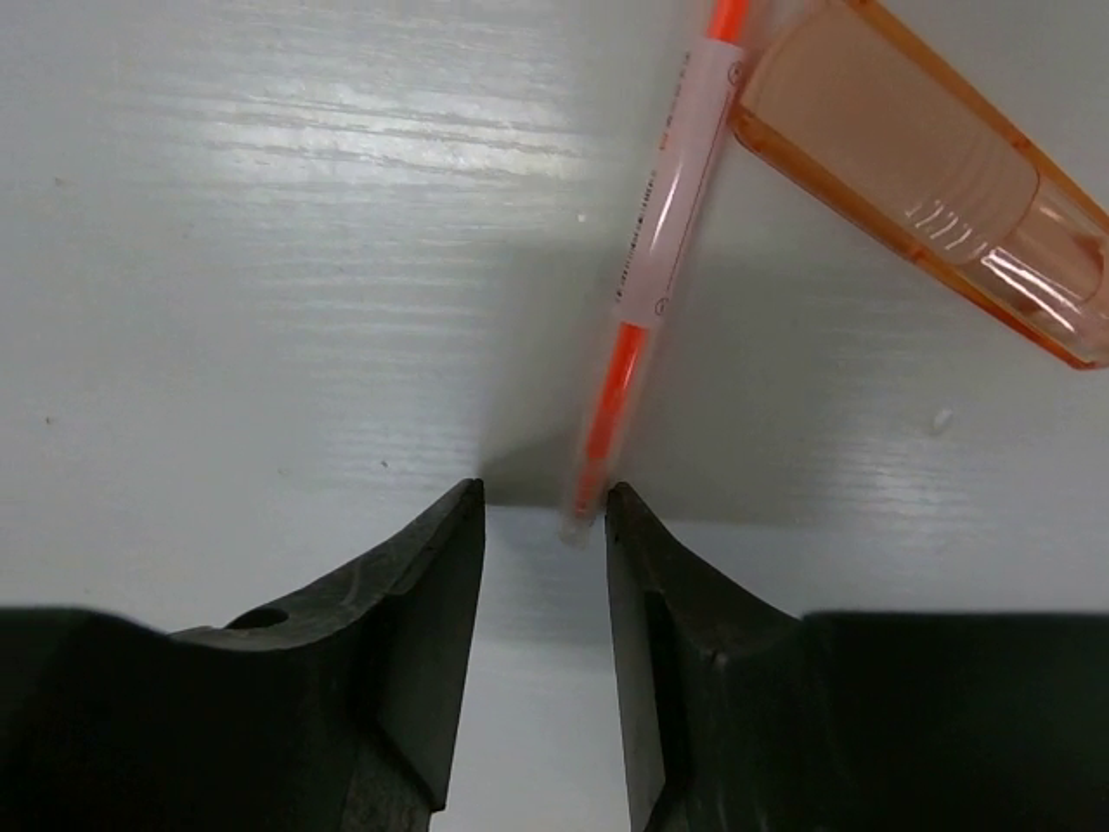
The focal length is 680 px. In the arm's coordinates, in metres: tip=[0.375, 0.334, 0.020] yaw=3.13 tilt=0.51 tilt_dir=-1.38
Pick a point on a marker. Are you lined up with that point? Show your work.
Marker: at (714, 61)
Going straight down, the gripper lands at: (543, 495)
Error right in the picture ≈ 0.031 m
Error up in the picture ≈ 0.085 m
Picture right, in the arm's axes = (cos(yaw), sin(yaw)) = (cos(3.13), sin(3.13)) = (-1.000, 0.012)
Picture up, in the arm's axes = (-sin(yaw), cos(yaw)) = (-0.012, -1.000)
Move = error right × picture right + error up × picture up = 0.031 × (-1.000, 0.012) + 0.085 × (-0.012, -1.000) = (-0.032, -0.085) m
Goal = tip + move = (0.375, 0.334) + (-0.032, -0.085) = (0.343, 0.249) m
Distance to move = √((-0.032)² + (-0.085)²) = 0.091 m
Lined up (within 0.02 m)? 0.091 ≥ 0.02, so no
